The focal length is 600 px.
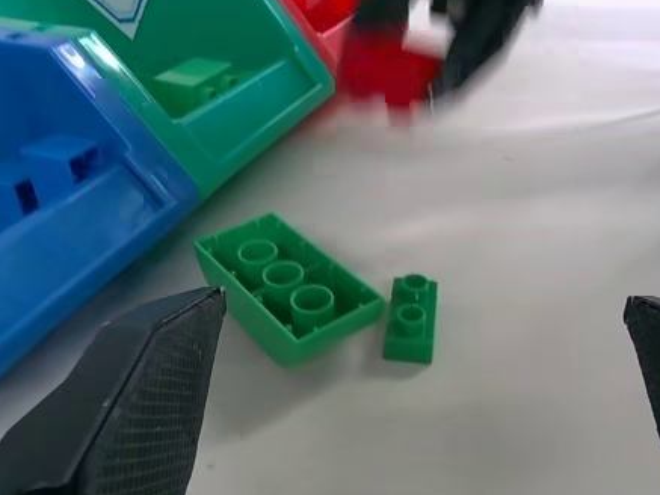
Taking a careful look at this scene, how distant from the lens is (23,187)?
0.215m

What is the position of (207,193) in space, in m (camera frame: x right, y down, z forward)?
(-0.043, -0.019, 0.218)

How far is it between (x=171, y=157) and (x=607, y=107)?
0.844ft

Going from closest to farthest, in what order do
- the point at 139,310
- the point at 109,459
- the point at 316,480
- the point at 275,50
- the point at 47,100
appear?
the point at 109,459, the point at 139,310, the point at 316,480, the point at 47,100, the point at 275,50

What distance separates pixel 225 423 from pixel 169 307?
93 mm

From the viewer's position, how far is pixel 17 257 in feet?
0.547

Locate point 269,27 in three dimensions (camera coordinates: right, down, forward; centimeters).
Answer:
(-2.8, -10.2, 28.4)

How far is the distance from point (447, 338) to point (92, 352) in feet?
0.450

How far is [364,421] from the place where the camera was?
167 millimetres

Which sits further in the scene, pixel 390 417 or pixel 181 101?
pixel 181 101

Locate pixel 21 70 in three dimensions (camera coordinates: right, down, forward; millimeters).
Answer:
(-101, -58, 207)

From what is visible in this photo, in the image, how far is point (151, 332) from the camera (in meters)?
0.077

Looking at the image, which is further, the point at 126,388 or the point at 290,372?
the point at 290,372

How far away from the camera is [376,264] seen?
226 millimetres

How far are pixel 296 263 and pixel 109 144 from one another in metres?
0.072

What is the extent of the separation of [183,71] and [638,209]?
0.669ft

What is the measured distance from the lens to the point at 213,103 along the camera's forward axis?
0.235 meters

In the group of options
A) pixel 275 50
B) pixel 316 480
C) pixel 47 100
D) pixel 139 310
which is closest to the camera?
pixel 139 310

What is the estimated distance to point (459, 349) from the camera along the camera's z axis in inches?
7.41

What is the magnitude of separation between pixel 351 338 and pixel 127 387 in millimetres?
132

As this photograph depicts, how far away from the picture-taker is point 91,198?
0.187 metres

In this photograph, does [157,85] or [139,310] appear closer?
[139,310]

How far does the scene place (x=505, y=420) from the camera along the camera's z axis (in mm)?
163
